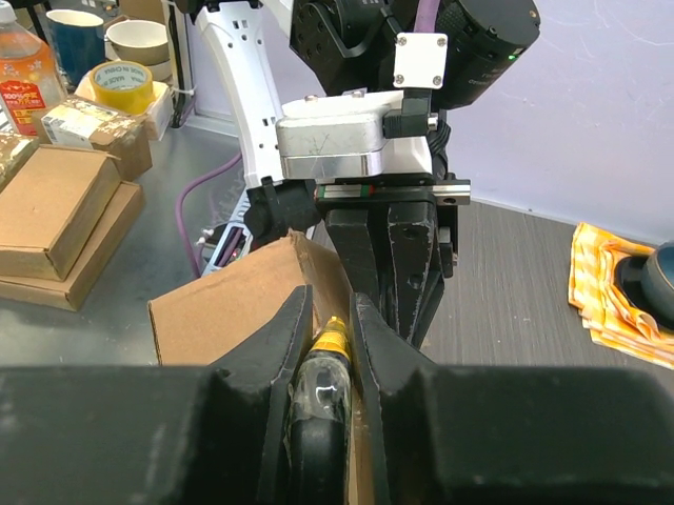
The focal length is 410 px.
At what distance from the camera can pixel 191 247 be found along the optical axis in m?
0.582

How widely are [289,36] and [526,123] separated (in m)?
0.535

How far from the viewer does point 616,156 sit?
71.6 cm

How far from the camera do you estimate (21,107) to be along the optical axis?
22.73 inches

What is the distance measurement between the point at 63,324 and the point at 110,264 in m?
0.095

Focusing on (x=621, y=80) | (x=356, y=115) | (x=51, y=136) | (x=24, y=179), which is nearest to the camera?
(x=356, y=115)

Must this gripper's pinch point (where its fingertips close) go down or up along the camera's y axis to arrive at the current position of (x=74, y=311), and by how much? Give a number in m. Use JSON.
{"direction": "down", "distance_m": 0.054}

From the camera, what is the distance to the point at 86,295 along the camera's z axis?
0.501 metres

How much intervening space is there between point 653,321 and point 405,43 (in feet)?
2.052

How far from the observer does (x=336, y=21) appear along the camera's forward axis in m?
0.262

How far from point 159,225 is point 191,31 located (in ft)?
1.092

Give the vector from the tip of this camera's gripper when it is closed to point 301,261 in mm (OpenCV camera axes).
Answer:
(-17, -13, 72)

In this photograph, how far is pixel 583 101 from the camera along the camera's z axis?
65.8 centimetres

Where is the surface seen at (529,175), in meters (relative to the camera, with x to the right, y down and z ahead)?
(0.357, -0.144, 0.769)

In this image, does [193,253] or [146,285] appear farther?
[193,253]

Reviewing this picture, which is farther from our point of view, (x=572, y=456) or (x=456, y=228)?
(x=456, y=228)

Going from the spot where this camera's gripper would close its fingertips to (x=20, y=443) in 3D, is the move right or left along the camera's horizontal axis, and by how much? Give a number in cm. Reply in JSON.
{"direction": "left", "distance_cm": 2.1}

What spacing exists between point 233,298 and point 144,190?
48.9 centimetres

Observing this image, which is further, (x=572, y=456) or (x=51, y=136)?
(x=51, y=136)

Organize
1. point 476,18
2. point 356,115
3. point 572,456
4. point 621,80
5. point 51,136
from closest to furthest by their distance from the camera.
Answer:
point 572,456 < point 356,115 < point 476,18 < point 51,136 < point 621,80

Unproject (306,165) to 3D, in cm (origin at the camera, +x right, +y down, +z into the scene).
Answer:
(-1.2, -3.4, 16.2)

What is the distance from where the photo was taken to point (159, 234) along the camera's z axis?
0.586 meters

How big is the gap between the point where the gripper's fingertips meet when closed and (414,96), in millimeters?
83

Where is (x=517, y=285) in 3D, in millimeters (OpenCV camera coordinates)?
(279, 52, 640)

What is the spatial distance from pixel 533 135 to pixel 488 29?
59.2 cm

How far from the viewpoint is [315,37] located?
0.275 metres

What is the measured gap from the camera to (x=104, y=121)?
0.580m
